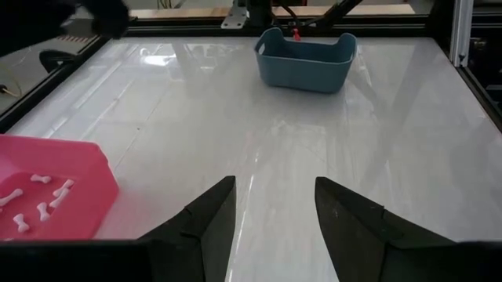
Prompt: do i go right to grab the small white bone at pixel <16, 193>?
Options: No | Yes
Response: No

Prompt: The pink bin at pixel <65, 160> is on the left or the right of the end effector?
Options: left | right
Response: left

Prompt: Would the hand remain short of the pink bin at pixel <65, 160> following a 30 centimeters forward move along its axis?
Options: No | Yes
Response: No

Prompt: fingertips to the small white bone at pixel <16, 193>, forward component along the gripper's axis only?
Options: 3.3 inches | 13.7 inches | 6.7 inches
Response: 6.7 inches

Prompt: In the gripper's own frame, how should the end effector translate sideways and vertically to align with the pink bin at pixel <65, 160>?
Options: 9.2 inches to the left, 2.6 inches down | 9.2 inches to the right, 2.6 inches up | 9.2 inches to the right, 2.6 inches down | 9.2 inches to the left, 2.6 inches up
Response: 9.2 inches to the left, 2.6 inches down

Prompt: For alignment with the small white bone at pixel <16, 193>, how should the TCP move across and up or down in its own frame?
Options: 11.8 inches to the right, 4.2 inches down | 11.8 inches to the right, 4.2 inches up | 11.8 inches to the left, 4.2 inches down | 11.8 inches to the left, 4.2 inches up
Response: 11.8 inches to the left, 4.2 inches down

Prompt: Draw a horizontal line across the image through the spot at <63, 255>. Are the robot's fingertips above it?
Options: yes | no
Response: yes

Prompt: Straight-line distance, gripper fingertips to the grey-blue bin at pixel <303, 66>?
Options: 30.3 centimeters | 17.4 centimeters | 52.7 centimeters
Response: 30.3 centimeters

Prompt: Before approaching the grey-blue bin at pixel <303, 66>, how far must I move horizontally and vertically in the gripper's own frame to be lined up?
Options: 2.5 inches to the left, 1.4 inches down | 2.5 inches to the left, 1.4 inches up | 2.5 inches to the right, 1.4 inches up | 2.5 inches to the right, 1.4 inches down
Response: 2.5 inches to the right, 1.4 inches up

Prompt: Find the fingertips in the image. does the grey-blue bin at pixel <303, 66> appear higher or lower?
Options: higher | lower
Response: higher

